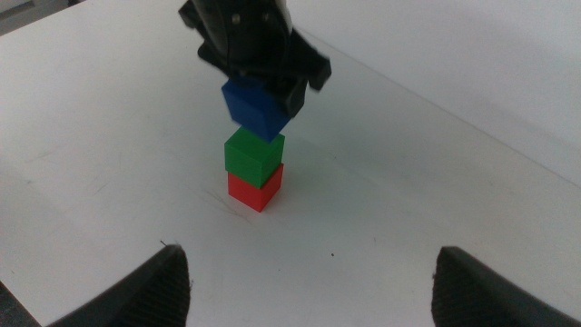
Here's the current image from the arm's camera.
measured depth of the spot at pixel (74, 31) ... 27 inches.
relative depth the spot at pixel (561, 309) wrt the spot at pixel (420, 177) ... -4 inches.
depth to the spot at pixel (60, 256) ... 18 inches.
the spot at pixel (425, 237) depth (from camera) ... 21 inches.
